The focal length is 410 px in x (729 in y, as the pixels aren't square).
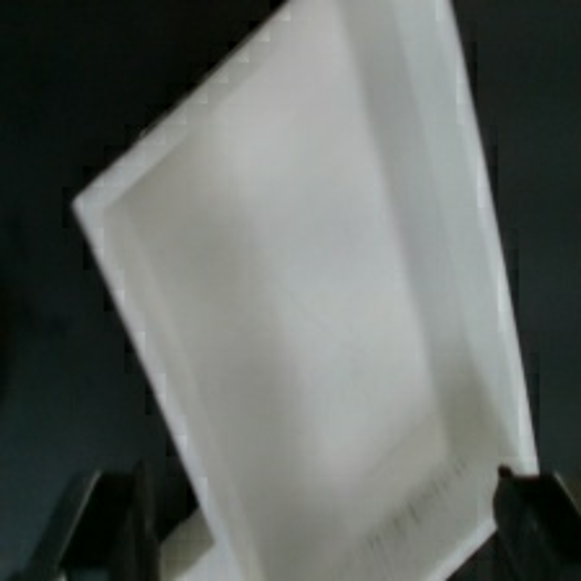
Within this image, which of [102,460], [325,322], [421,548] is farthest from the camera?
[102,460]

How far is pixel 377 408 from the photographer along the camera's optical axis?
0.20 metres

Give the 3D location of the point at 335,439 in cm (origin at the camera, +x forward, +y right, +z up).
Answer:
(19.7, 2.0, -4.2)

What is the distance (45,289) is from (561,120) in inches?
12.14

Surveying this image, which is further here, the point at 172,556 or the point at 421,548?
the point at 172,556

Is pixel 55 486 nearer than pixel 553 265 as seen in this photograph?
Yes

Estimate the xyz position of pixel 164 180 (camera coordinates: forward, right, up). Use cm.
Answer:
(17.0, -5.4, 2.5)

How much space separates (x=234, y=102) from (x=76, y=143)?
0.296 feet

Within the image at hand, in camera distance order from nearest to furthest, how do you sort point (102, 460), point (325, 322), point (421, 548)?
point (421, 548) < point (325, 322) < point (102, 460)

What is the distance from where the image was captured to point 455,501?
156 mm

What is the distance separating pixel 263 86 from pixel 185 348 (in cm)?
7.2

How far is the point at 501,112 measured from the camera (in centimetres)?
25.2

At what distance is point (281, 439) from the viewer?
19.2 cm

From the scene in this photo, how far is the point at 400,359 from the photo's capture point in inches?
7.79

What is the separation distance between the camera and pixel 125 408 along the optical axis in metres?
0.23

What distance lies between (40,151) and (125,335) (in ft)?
0.22

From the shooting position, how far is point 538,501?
0.08 meters

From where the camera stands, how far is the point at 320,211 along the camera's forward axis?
7.28 inches

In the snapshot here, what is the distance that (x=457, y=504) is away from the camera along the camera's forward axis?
6.09 inches

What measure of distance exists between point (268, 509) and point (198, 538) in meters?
0.06

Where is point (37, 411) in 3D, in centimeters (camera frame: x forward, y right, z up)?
(22.1, -13.8, -3.8)

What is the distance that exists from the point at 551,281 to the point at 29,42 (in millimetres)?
317

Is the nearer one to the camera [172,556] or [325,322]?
[325,322]
